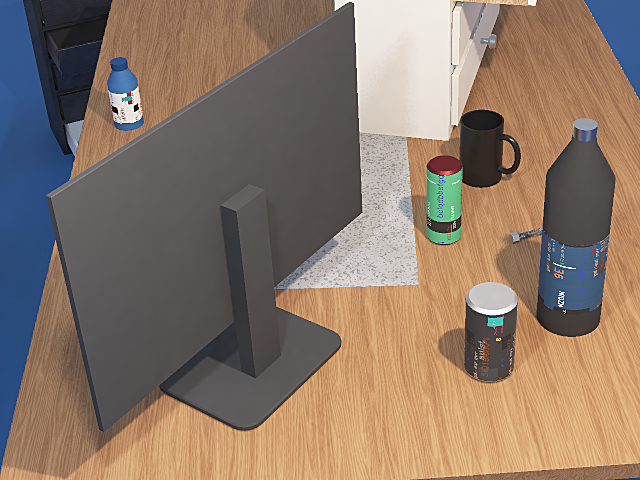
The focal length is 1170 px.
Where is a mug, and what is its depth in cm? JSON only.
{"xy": [484, 148], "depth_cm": 187.6}
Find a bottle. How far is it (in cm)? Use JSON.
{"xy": [124, 96], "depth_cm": 209.5}
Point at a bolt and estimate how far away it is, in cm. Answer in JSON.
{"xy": [522, 235], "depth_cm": 178.8}
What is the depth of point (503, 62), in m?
2.273
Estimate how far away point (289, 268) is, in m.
1.591
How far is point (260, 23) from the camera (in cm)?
247.6
